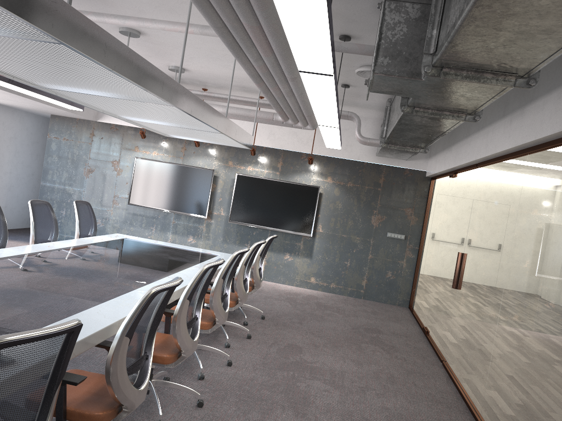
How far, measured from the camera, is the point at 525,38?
242 cm

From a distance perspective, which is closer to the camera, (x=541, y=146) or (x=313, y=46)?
(x=313, y=46)

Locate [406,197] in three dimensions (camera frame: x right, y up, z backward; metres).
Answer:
(2.31, 0.24, -8.95)

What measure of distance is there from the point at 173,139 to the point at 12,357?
8.20 m

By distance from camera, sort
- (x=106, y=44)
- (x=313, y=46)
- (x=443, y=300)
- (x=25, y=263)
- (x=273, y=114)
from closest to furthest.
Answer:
(x=313, y=46) → (x=106, y=44) → (x=25, y=263) → (x=443, y=300) → (x=273, y=114)

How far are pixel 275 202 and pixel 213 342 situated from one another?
13.9 ft

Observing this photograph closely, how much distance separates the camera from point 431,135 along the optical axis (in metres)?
5.73

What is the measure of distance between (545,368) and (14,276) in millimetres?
3895

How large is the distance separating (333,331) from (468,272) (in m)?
1.99

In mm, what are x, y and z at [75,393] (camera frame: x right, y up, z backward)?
(-1127, -1006, -2668)

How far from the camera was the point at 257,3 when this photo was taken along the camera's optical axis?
285 centimetres

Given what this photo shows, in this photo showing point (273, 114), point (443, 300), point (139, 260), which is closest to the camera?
point (139, 260)

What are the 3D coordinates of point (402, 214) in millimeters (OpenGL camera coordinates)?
(2230, -76, -8969)

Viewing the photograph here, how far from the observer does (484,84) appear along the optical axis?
3.08m

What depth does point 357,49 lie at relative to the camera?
4.50 meters

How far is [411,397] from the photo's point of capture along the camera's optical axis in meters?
4.64

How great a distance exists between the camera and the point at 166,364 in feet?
11.7

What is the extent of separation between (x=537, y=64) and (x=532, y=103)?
132 cm

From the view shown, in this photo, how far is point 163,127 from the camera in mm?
6406

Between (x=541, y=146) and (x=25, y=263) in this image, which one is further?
(x=25, y=263)

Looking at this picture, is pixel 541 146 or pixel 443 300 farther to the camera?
pixel 443 300

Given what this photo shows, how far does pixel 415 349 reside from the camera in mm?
6295

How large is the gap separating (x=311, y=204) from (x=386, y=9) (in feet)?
18.8
